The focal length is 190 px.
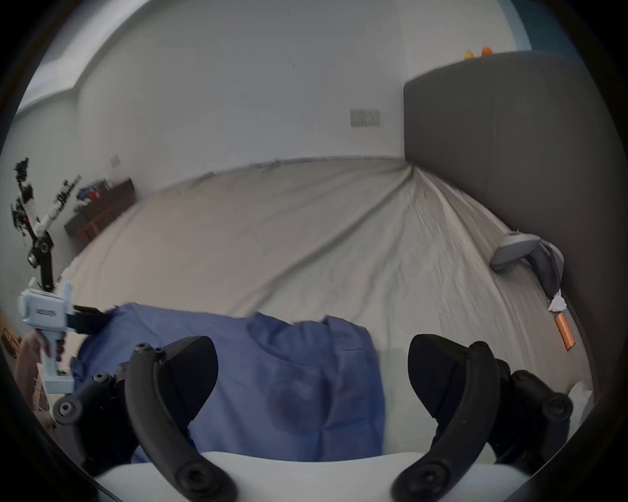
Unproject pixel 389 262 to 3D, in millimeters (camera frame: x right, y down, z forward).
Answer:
(122, 19, 289)

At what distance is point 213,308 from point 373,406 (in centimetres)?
24.5

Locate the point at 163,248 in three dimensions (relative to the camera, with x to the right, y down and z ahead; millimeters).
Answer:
(-415, -8, 416)

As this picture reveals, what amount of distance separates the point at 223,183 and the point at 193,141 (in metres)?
0.57

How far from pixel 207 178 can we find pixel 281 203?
853 millimetres

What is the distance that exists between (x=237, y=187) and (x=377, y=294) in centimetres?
71.8

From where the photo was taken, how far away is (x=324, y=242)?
0.35 meters

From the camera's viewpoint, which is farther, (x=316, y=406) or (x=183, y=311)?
(x=183, y=311)

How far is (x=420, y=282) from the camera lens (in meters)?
0.25

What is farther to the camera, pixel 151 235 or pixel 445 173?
pixel 445 173

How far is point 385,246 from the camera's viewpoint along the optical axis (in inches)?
12.72

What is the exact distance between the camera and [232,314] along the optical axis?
9.42 inches

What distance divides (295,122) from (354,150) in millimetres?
389

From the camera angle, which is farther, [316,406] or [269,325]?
[269,325]

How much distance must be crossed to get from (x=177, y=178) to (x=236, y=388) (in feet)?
5.07

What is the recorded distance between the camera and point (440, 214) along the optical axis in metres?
0.40

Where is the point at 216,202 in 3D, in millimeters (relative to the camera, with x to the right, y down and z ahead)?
(-357, -179, 623)

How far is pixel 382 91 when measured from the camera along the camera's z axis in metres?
0.78

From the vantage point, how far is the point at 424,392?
2.53 inches

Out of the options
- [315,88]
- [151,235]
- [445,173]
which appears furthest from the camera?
[315,88]

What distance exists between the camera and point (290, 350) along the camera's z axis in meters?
0.19

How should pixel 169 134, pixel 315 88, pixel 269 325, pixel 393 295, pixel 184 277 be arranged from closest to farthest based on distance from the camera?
pixel 269 325 < pixel 393 295 < pixel 184 277 < pixel 315 88 < pixel 169 134

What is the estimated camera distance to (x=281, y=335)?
0.675ft
